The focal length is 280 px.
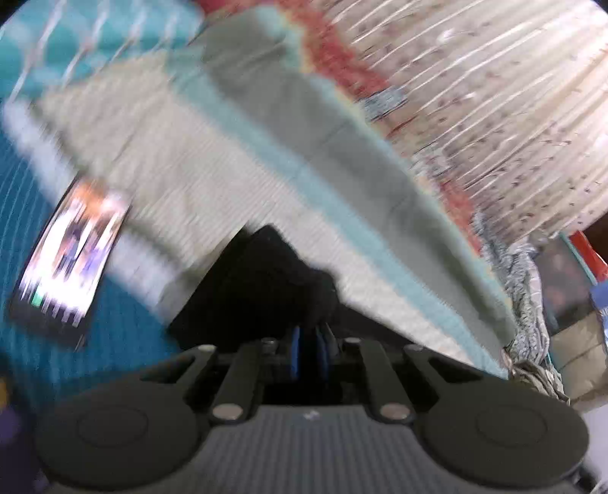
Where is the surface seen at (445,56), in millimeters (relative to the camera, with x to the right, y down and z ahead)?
(613, -937, 933)

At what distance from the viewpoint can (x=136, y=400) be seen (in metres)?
0.055

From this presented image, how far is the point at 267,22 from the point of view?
517 millimetres

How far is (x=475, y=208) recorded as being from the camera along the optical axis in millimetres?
1177

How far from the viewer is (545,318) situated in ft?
3.113

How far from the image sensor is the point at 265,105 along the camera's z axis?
1.825ft

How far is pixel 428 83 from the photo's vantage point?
1043 millimetres

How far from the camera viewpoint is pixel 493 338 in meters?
0.786

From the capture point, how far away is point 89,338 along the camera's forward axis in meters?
0.158

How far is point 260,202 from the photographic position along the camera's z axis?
38.7 centimetres

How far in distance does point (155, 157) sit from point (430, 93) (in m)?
1.265

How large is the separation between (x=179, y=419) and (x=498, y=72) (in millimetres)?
1555

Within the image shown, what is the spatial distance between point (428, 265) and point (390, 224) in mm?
154

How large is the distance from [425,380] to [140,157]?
14.08 inches

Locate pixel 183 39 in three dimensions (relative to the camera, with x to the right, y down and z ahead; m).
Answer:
(-0.270, -0.468, 0.412)

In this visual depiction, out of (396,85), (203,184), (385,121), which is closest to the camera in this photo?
(203,184)

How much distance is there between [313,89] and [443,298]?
61.4 cm

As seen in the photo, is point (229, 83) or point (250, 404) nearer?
point (250, 404)

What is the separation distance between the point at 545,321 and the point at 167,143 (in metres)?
1.469

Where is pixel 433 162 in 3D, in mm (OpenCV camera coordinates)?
(482, -391, 1002)

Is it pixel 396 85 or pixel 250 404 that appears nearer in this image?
pixel 250 404

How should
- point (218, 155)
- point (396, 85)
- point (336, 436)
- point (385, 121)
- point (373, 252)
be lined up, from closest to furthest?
point (336, 436)
point (218, 155)
point (373, 252)
point (385, 121)
point (396, 85)

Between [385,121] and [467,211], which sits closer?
[385,121]
